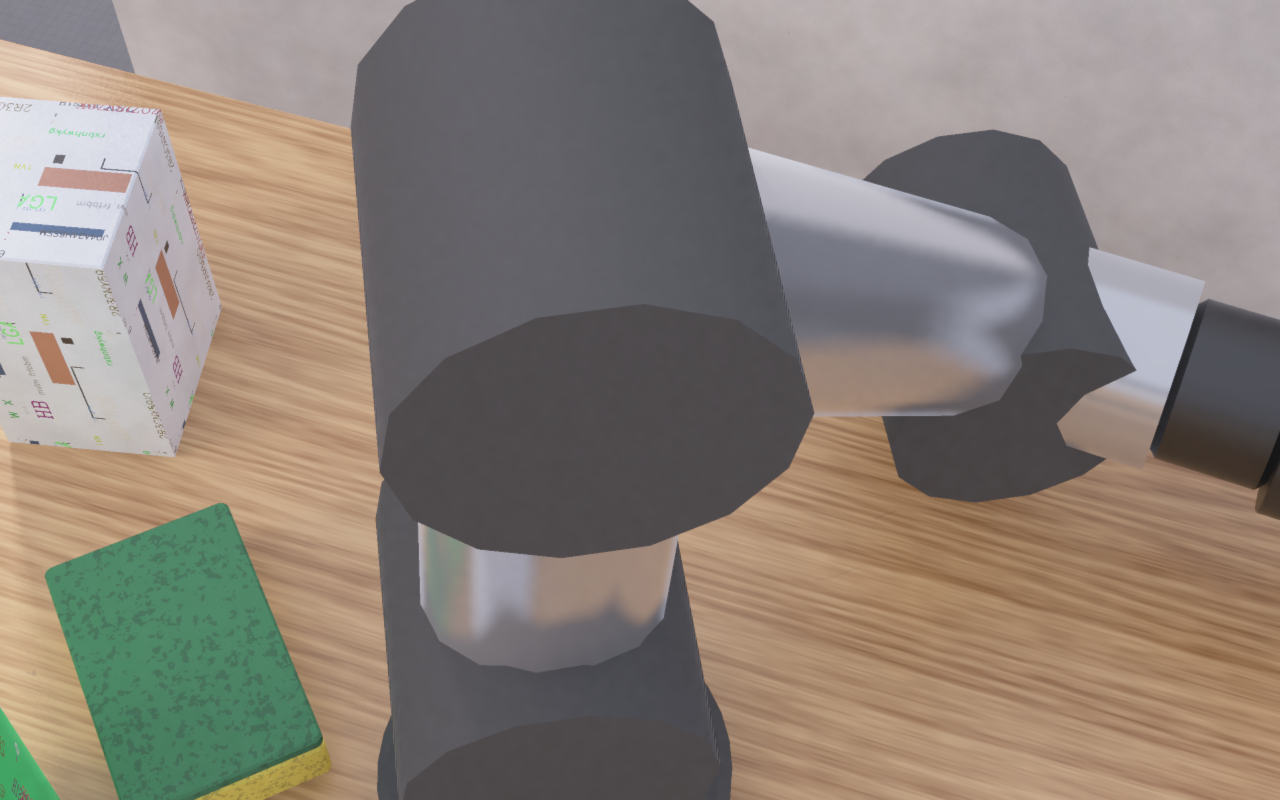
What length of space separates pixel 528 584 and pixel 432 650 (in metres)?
0.065

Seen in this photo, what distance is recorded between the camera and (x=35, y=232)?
668mm

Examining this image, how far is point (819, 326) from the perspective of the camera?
47.2cm

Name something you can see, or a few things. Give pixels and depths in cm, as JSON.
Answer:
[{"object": "box", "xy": [98, 280], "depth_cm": 66.4}]

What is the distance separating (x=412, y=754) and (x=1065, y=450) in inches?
10.91

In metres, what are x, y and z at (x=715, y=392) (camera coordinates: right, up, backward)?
(0.016, 0.002, -0.390)

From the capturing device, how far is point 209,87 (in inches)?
49.48

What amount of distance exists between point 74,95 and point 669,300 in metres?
0.589

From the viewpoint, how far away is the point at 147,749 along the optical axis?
65.3cm

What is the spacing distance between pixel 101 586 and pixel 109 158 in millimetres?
157

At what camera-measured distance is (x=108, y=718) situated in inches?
25.98

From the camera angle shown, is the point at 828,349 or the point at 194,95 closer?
the point at 828,349

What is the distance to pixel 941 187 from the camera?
2.191ft

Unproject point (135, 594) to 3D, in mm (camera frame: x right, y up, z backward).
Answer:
(-185, -71, -689)

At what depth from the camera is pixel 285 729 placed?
65.7 cm

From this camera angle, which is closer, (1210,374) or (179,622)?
(1210,374)

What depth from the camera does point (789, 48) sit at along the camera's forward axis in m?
1.052

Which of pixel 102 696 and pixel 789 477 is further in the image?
pixel 789 477
